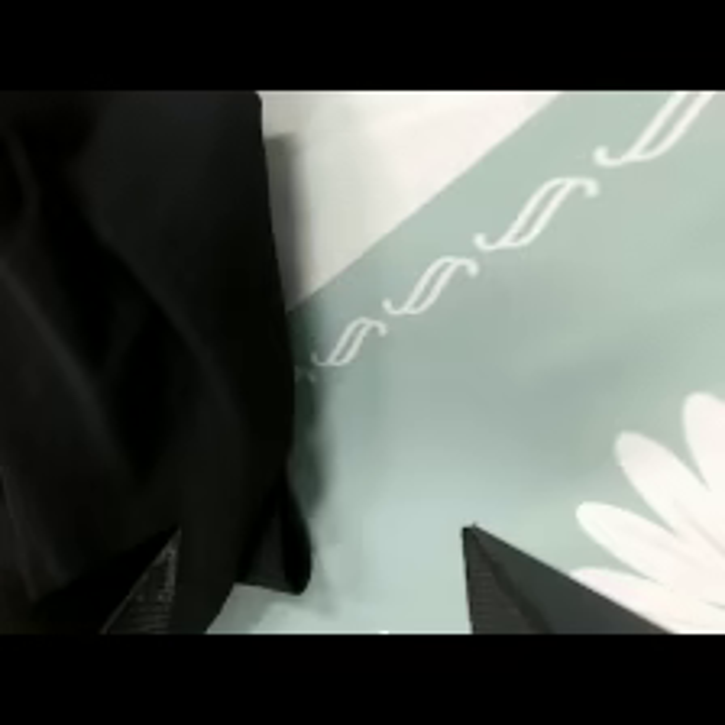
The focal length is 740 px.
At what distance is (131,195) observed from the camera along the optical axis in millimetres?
252

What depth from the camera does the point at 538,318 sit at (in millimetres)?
202

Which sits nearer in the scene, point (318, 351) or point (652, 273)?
point (652, 273)

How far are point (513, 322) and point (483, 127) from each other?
52 mm

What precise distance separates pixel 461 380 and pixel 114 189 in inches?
5.29

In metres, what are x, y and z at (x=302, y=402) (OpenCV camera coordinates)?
(-0.004, 0.000, 0.265)

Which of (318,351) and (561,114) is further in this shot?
(318,351)

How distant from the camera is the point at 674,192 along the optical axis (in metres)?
0.171

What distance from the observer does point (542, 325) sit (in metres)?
0.201

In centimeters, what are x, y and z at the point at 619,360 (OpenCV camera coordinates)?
(7.8, -1.1, 19.1)

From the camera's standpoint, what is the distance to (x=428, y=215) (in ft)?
0.701

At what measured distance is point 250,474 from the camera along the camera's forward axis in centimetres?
25.8

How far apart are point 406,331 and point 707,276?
8.5 centimetres

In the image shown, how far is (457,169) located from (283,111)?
0.065m

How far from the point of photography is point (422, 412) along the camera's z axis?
0.234 meters

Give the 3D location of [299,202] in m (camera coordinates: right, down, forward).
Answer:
(-0.005, -0.065, 0.241)

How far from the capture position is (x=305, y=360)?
0.850 ft

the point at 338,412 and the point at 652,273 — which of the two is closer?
the point at 652,273

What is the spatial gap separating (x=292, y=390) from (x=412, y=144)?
3.62 inches

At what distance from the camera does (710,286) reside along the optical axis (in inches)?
6.79

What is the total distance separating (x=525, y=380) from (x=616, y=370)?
2.5 cm
